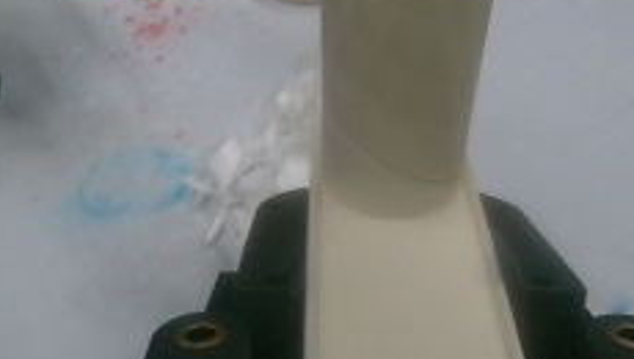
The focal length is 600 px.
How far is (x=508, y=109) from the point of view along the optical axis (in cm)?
31.2

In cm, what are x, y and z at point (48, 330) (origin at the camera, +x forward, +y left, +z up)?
(21.8, 9.8, -5.5)

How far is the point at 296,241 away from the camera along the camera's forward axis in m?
0.092

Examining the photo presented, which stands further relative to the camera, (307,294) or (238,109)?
(238,109)

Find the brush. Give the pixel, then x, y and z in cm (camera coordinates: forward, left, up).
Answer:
[414, 28], at (8.2, -1.3, 2.0)

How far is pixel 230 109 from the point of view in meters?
0.312

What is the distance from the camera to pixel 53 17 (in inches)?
14.86

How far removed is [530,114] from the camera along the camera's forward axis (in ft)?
1.012

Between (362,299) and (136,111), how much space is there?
254 millimetres

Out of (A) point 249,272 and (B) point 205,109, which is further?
(B) point 205,109

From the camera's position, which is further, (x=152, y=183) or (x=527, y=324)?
(x=152, y=183)

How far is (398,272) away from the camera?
0.085 meters

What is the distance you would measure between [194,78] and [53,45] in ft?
0.299

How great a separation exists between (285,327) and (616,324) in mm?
42

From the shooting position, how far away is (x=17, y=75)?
1.095 ft

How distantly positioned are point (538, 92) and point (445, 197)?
252 mm

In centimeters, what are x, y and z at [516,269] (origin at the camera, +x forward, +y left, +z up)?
(8.4, -2.9, -1.3)

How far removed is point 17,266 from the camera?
9.46 inches
